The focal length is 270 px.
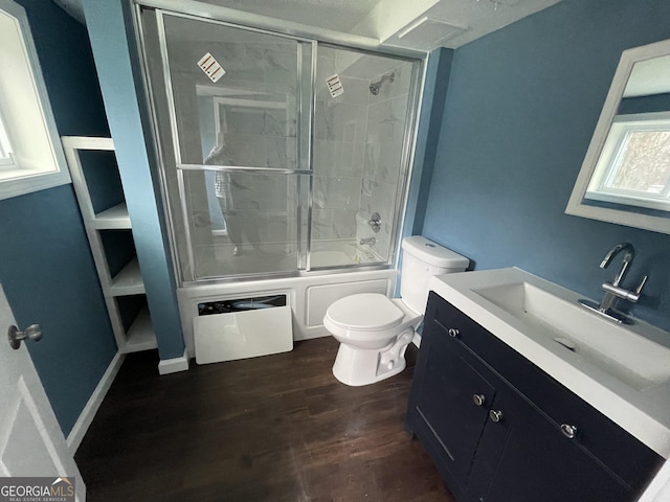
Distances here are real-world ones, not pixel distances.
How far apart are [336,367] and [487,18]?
2068 millimetres

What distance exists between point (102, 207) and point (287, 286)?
123 centimetres

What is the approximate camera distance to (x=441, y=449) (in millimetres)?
1183

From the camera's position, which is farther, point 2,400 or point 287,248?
point 287,248

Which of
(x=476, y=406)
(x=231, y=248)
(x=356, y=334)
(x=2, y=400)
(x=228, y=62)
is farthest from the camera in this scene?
(x=231, y=248)

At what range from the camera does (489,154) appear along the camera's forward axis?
1.47 m

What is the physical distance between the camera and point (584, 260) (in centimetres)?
110

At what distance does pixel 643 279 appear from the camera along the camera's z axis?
2.96 feet

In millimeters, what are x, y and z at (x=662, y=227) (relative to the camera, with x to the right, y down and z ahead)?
(1050, -76, 870)

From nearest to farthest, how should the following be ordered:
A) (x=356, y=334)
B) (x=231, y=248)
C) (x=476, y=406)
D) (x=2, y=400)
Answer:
(x=2, y=400)
(x=476, y=406)
(x=356, y=334)
(x=231, y=248)

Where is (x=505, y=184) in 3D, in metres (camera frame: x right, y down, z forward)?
(0.88, -0.34, 1.40)

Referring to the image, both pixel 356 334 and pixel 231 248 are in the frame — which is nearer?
pixel 356 334

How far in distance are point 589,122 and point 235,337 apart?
2.15 metres

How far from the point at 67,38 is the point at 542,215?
255 cm

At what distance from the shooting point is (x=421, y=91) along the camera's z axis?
5.87ft

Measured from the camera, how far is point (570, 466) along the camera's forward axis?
71 cm

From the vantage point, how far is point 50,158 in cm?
129

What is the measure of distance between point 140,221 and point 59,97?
2.33ft

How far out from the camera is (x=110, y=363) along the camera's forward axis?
1671 millimetres

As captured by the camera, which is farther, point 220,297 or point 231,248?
point 231,248

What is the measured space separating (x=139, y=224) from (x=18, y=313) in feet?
1.88

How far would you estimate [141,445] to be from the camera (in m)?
1.32

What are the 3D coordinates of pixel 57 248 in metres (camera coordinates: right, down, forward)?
(-1.30, -0.01, 1.27)
